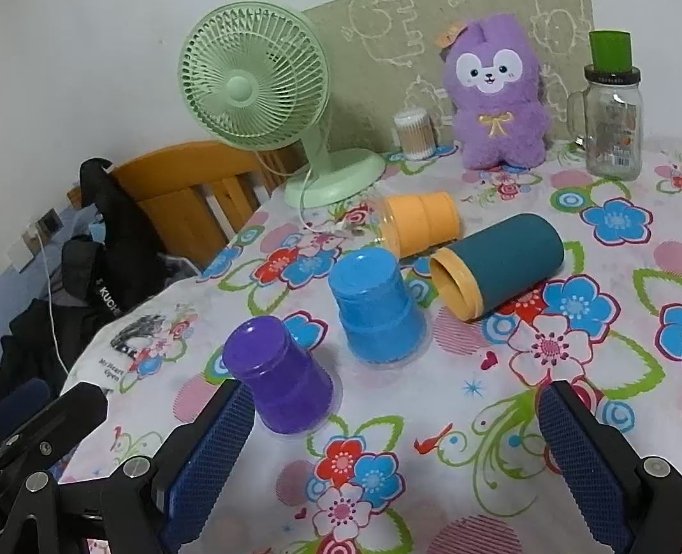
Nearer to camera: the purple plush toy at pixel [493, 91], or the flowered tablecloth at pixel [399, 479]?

The flowered tablecloth is the nearer one.

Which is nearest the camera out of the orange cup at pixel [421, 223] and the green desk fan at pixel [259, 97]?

Going with the orange cup.

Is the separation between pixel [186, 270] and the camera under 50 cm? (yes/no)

no

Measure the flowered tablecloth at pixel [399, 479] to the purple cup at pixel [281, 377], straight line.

The distance is about 10.6 cm.

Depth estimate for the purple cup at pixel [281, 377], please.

26.4 cm or so.

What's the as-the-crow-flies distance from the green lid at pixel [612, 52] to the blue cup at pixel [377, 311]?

I get 38.8 cm.

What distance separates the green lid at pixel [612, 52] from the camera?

The depth is 30.7 cm.

